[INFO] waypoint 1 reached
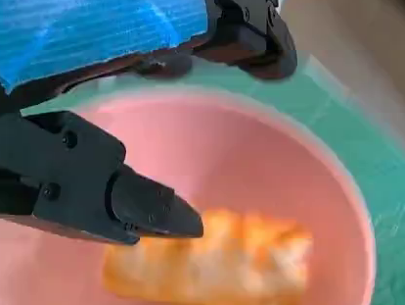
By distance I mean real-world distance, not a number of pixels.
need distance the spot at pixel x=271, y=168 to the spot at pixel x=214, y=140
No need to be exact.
4 centimeters
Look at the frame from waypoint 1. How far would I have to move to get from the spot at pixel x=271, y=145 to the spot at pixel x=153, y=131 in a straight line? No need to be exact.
8 centimeters
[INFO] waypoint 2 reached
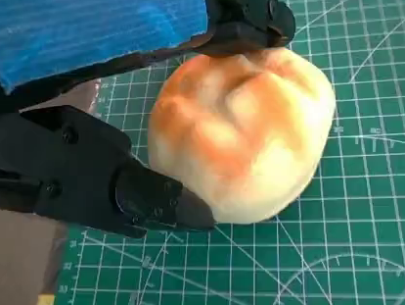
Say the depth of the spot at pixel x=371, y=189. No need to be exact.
16 centimeters
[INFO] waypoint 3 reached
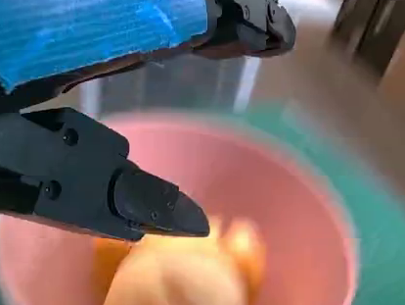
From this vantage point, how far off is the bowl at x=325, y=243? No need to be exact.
22 centimeters
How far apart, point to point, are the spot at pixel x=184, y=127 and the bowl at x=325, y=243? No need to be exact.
13 centimeters
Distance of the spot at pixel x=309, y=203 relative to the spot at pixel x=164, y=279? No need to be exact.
11 centimeters
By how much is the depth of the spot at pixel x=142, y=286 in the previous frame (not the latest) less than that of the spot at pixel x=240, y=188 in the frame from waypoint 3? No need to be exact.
12 centimeters
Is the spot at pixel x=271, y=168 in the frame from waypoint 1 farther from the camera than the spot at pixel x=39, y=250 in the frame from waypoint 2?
yes
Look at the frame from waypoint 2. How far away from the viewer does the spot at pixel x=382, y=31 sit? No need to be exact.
19 centimeters
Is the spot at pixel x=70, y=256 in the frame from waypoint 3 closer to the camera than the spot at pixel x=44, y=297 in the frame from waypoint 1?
no
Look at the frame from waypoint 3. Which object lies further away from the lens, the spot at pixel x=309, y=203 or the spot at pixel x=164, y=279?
the spot at pixel x=309, y=203
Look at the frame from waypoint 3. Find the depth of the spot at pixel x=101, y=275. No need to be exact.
23 centimeters
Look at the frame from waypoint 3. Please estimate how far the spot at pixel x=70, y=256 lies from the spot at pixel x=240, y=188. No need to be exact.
12 centimeters
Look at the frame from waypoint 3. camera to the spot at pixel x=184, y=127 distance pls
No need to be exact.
28 centimeters
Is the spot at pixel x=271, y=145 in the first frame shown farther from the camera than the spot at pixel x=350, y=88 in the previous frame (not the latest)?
yes
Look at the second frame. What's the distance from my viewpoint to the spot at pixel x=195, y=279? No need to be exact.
16 centimeters
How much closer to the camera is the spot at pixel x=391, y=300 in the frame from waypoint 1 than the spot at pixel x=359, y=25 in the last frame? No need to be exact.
252 centimeters
